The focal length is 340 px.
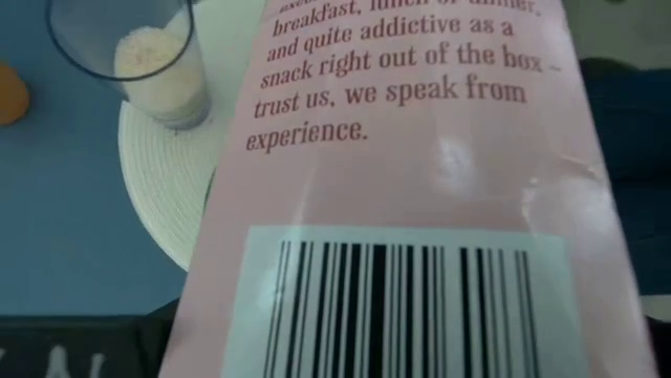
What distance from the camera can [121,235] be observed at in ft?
1.091

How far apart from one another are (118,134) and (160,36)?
0.128 m

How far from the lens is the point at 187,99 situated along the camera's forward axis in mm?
277

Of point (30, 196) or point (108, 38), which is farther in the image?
point (30, 196)

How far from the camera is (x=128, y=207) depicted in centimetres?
33.7

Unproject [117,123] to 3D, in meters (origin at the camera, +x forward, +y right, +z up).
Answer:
(0.346, -0.227, 0.071)

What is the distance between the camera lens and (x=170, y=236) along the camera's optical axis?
13.02 inches

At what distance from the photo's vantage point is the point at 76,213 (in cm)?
32.7

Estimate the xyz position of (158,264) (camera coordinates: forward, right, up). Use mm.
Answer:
(335, -178, -71)

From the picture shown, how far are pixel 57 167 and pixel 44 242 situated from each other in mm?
72

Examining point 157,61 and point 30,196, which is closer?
point 157,61

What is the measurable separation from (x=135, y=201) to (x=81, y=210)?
54mm

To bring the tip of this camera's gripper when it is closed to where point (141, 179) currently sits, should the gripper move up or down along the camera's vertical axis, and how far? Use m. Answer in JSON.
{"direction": "up", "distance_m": 0.033}

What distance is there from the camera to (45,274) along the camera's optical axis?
0.316m

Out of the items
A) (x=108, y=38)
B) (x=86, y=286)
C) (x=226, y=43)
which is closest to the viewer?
(x=108, y=38)

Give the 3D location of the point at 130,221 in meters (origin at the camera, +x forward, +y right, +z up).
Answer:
(0.336, -0.207, -0.028)

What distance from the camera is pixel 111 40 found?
0.800 ft

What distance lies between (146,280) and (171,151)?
0.131m

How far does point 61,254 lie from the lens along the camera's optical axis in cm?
32.0

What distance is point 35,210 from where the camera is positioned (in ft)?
1.053

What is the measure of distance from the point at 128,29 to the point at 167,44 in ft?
0.104

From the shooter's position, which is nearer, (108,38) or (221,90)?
(108,38)

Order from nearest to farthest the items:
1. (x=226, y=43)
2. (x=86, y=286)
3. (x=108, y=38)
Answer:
(x=108, y=38), (x=86, y=286), (x=226, y=43)

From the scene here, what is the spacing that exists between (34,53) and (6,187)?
0.137 metres

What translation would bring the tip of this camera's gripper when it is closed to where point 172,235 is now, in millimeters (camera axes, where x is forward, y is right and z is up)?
(223, -173, -23)

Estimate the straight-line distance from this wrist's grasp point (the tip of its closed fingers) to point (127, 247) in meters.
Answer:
0.313
